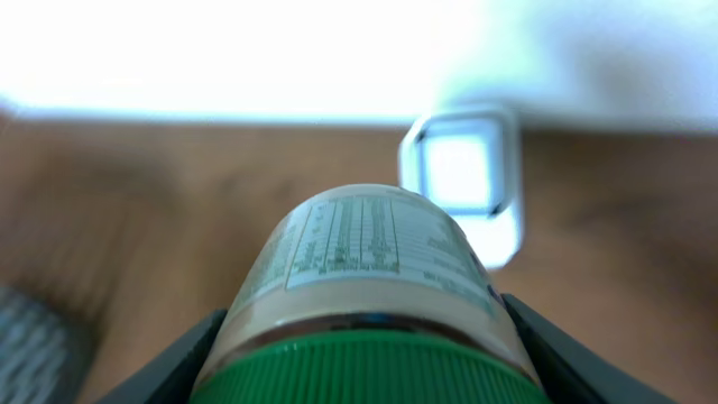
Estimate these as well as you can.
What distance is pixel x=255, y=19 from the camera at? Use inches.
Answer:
12.5
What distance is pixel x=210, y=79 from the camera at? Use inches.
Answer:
16.6
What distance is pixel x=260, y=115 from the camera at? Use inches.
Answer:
18.8
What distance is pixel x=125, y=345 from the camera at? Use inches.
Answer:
17.0
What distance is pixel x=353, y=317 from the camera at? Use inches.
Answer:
2.5
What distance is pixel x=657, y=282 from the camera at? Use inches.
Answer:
11.9
